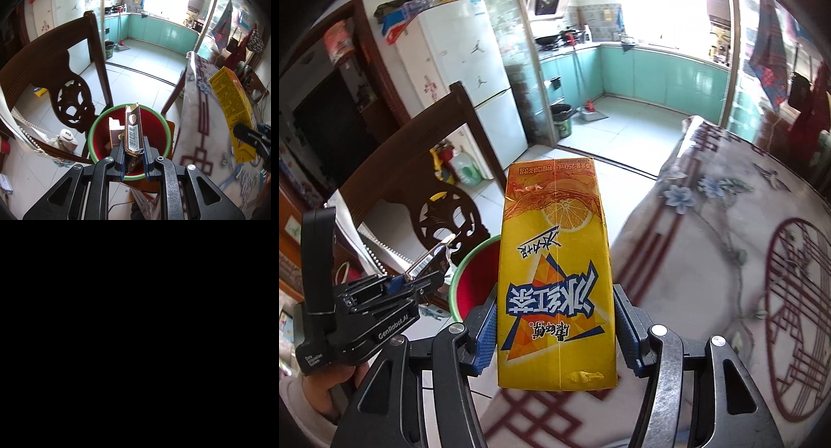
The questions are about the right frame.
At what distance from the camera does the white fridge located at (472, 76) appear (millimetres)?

1035 millimetres

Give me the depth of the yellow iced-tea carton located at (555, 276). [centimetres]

9.8 centimetres

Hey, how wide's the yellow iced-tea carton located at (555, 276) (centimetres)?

5.4 centimetres

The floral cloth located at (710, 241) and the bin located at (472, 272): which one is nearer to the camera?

the floral cloth

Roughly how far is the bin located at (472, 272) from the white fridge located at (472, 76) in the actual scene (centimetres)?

131.3 centimetres

